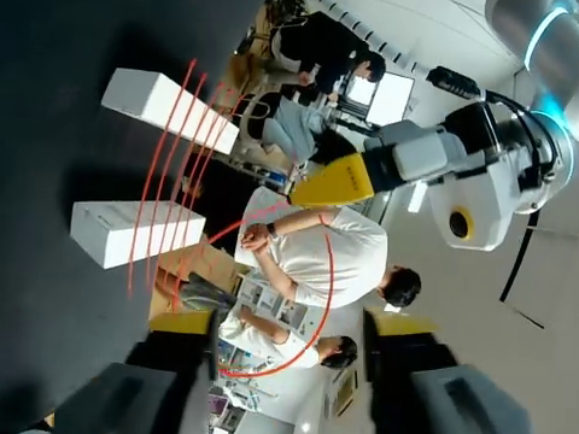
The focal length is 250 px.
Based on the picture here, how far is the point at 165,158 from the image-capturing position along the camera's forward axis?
48.8cm

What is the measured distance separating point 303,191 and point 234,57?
2.04 metres

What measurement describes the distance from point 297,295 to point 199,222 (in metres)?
0.78

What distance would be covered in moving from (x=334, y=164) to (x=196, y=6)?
45.0cm

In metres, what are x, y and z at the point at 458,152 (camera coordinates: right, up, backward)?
(0.127, 0.046, -0.155)

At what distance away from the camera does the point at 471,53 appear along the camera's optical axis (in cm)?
188.8

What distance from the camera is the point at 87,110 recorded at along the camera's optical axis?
256 millimetres

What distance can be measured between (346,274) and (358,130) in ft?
8.87

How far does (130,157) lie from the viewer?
0.39 m

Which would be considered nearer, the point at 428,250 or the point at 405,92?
the point at 405,92

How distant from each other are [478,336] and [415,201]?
11.280 feet

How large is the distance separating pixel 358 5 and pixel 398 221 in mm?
4030

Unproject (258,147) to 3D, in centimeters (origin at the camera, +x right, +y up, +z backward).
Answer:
(-19.1, 42.7, -152.3)

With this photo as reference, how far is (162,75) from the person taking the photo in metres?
0.25

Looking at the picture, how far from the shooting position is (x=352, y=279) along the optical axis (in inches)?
41.61

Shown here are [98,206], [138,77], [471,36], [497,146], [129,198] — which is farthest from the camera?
[471,36]

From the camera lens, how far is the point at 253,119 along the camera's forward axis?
1.35 m

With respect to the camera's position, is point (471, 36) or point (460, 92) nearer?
point (460, 92)

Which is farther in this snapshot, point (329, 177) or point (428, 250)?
point (428, 250)

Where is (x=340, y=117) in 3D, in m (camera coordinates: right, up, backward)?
(0.706, 1.363, -3.262)

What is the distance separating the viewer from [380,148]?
0.455ft

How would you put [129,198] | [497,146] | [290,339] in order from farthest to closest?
[290,339] → [129,198] → [497,146]

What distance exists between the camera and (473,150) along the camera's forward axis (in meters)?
0.16
